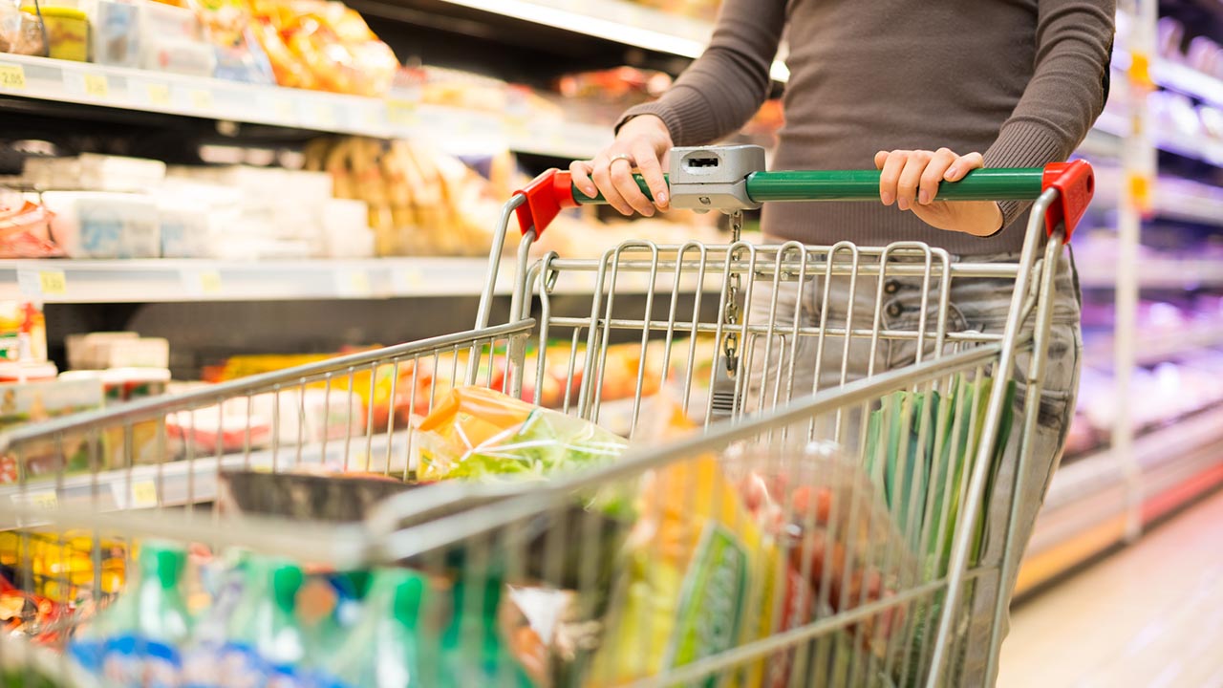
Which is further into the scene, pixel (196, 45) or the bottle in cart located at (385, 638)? pixel (196, 45)
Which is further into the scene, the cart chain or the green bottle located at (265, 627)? the cart chain
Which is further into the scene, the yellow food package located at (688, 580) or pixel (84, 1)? pixel (84, 1)
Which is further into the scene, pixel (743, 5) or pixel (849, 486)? pixel (743, 5)
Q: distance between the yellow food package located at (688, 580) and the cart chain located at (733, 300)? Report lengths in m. about 0.60 metres
